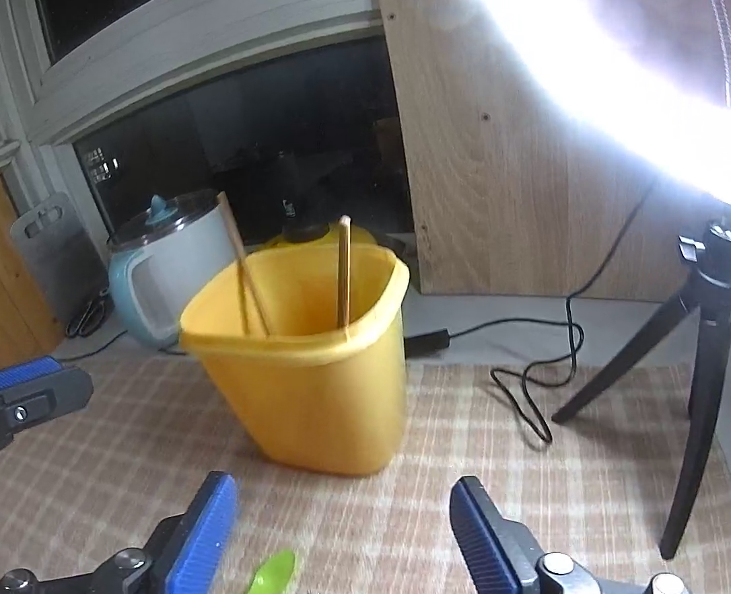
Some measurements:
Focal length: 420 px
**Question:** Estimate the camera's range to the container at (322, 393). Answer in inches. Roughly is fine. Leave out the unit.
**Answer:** 9

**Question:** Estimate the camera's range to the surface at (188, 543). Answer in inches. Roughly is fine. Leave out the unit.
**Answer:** 3

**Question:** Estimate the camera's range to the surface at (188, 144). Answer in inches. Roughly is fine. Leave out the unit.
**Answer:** 23

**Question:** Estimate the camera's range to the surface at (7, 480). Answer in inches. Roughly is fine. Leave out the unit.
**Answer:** 13

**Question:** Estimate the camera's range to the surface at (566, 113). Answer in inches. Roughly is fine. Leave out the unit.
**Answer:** 14

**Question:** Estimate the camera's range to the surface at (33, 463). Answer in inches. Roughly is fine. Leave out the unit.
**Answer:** 14

